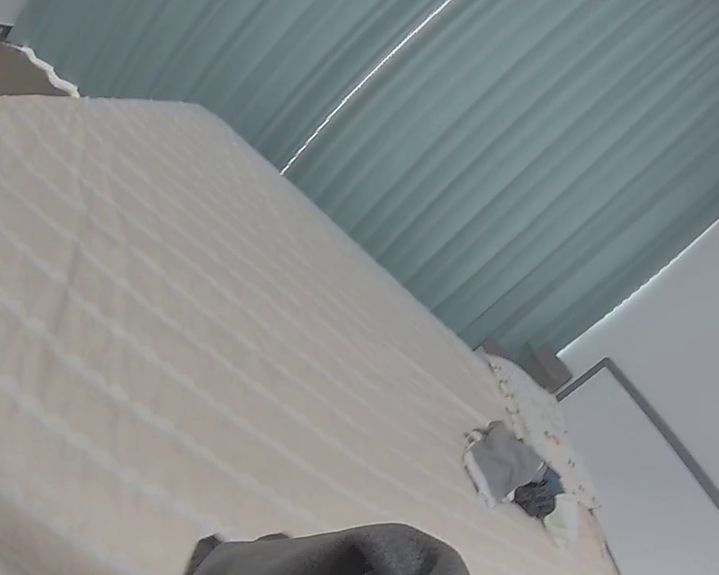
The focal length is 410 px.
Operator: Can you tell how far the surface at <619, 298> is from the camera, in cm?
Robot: 200.9 cm
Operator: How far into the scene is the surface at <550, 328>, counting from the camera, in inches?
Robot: 82.8 in
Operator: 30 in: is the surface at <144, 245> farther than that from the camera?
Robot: No
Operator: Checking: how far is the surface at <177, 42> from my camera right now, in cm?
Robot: 171.2 cm
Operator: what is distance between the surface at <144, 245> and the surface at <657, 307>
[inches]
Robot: 83.9 in
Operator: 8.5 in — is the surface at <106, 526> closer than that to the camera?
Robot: No
